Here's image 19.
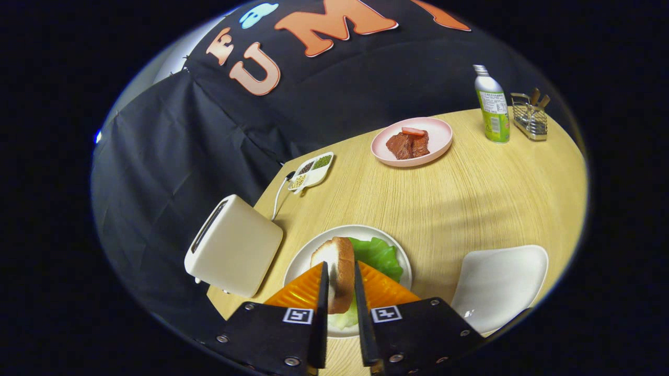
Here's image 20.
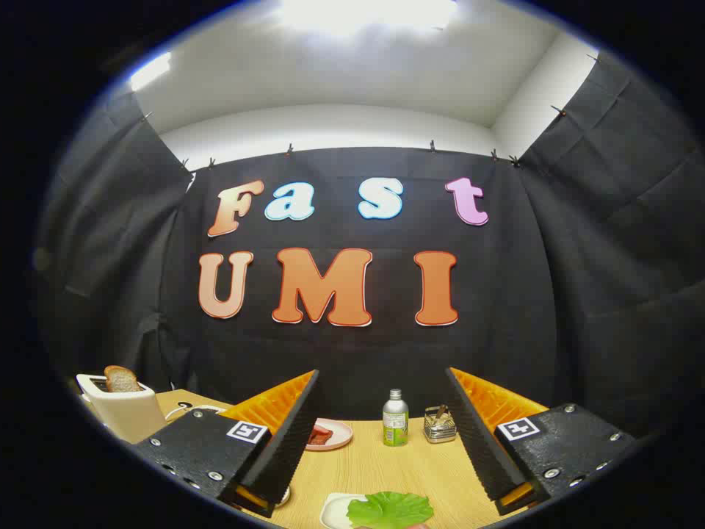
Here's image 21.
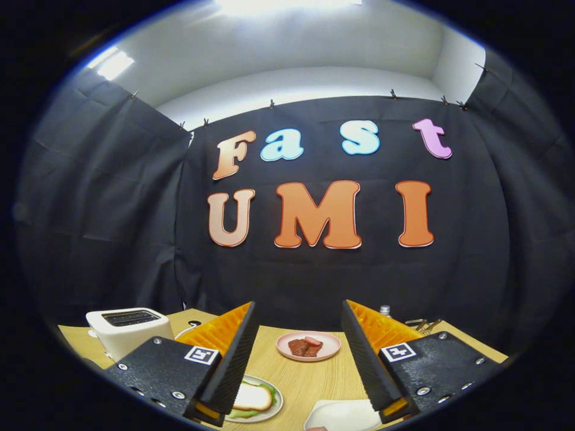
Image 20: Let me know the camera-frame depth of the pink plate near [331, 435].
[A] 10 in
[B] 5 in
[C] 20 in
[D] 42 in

C

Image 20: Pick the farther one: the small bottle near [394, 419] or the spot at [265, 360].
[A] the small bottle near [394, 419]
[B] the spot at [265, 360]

B

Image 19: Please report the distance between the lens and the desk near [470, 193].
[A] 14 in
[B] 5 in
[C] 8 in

C

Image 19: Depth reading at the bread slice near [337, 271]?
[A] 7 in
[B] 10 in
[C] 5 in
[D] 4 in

C

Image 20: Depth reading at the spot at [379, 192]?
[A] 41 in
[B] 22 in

A

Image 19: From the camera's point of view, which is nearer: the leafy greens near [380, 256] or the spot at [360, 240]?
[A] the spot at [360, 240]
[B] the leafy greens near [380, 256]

B

